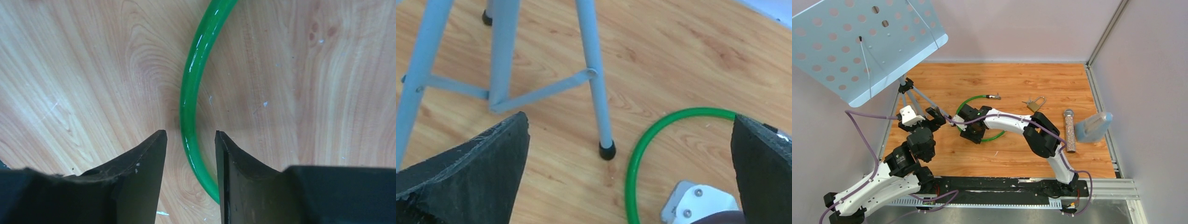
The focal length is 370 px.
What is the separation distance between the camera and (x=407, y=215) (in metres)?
0.074

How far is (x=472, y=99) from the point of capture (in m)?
0.429

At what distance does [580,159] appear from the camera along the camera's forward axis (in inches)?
16.79

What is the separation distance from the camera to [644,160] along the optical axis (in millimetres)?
445

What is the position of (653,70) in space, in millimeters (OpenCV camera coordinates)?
(86, -60, 517)

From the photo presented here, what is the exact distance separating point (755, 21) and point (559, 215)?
0.489 m

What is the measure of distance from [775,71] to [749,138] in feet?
1.724

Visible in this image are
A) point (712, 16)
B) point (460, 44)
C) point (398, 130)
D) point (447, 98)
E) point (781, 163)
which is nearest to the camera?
point (781, 163)

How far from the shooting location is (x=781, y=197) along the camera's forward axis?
0.097m

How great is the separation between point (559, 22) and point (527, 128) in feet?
1.269

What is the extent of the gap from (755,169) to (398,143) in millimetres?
268

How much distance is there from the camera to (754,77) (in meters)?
0.562

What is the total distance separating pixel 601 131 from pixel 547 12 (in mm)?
222

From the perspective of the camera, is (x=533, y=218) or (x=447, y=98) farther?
(x=447, y=98)

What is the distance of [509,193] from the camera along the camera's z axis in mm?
131

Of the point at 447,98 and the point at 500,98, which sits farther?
the point at 447,98

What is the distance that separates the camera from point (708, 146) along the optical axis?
1.565 ft

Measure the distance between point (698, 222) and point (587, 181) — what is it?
17.9cm

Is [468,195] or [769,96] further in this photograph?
[769,96]

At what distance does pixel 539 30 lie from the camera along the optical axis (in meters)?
0.500

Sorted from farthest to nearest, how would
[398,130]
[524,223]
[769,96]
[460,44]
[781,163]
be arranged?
[769,96] > [460,44] > [524,223] > [398,130] > [781,163]

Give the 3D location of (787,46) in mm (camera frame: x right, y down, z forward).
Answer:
(350, -118, 623)

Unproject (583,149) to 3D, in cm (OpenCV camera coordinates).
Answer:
(-1.0, 4.2, 43.3)
